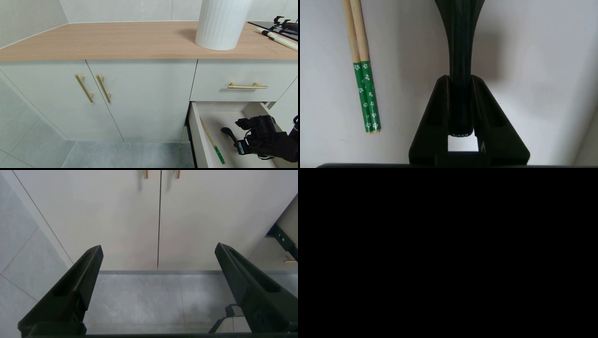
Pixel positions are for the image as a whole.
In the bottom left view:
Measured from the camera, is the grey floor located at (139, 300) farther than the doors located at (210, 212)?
Yes.
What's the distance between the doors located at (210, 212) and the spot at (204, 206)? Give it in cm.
Roughly 3.3 centimetres.
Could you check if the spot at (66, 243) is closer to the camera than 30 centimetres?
No.
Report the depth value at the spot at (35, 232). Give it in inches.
Roughly 19.9 inches.
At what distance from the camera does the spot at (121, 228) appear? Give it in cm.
Roughly 52.9 centimetres.
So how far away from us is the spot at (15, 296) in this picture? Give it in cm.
Roughly 44.8 centimetres.
